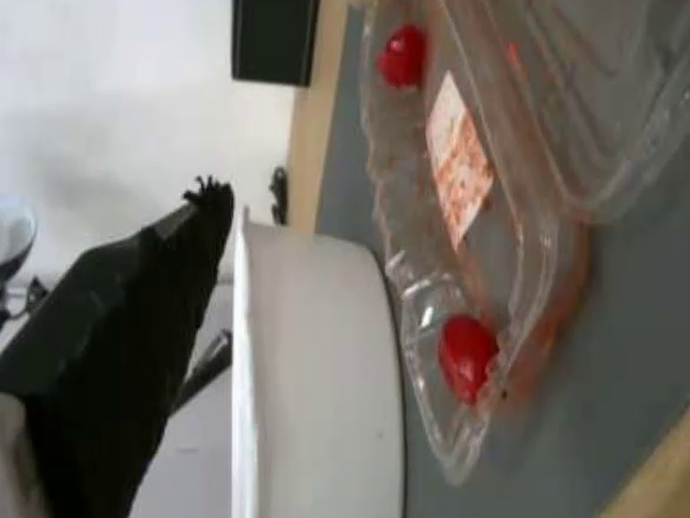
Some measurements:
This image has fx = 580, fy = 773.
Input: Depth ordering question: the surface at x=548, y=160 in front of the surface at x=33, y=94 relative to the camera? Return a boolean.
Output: true
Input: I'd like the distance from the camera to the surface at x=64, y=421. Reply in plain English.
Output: The range from the camera to the surface at x=64, y=421 is 80 millimeters.
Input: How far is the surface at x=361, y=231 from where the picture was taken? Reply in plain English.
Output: Looking through the camera, the surface at x=361, y=231 is about 458 millimeters away.
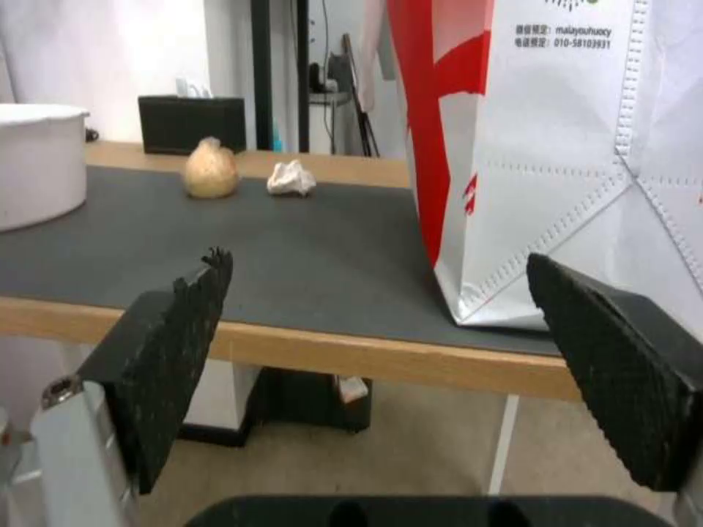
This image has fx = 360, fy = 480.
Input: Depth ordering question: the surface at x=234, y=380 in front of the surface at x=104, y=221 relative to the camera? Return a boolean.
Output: false
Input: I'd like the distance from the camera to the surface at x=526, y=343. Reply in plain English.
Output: The range from the camera to the surface at x=526, y=343 is 255 millimeters.
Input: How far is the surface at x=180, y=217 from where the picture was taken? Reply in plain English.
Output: Looking through the camera, the surface at x=180, y=217 is about 472 millimeters away.
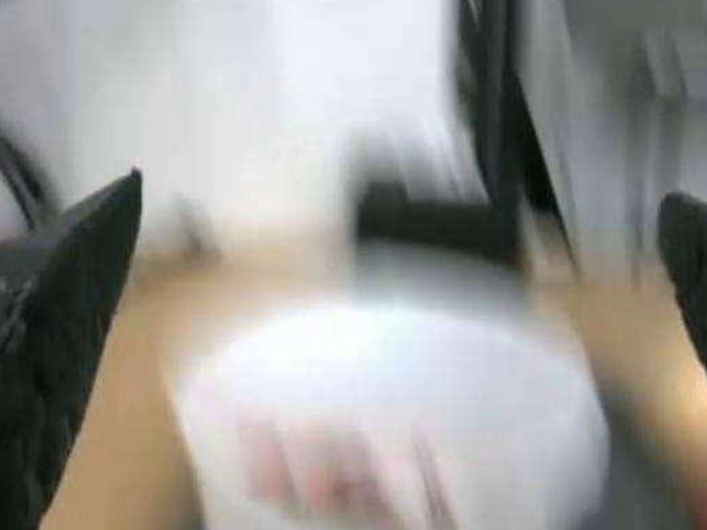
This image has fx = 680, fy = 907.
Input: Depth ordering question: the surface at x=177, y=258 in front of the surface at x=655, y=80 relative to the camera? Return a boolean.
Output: true
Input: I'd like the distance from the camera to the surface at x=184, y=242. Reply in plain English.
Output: The range from the camera to the surface at x=184, y=242 is 923 millimeters.
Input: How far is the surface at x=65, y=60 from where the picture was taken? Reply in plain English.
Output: Looking through the camera, the surface at x=65, y=60 is about 892 millimeters away.
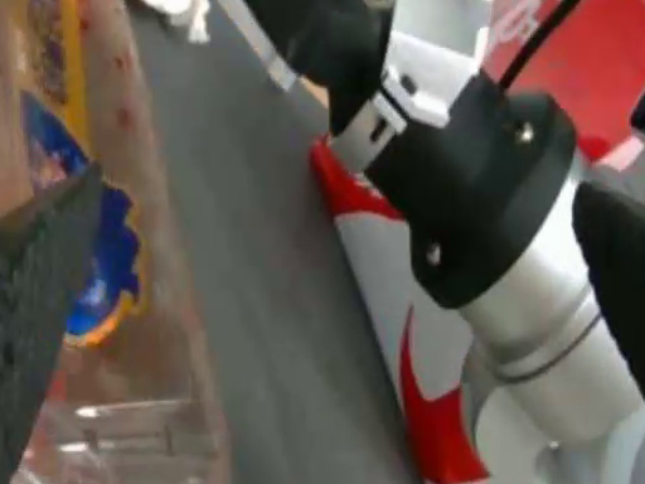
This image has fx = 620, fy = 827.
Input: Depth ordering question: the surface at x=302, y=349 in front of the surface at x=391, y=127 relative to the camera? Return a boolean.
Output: false
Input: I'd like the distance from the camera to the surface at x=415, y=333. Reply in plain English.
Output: The range from the camera to the surface at x=415, y=333 is 445 millimeters.
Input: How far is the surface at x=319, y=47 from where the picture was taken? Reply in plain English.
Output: Looking through the camera, the surface at x=319, y=47 is about 179 millimeters away.
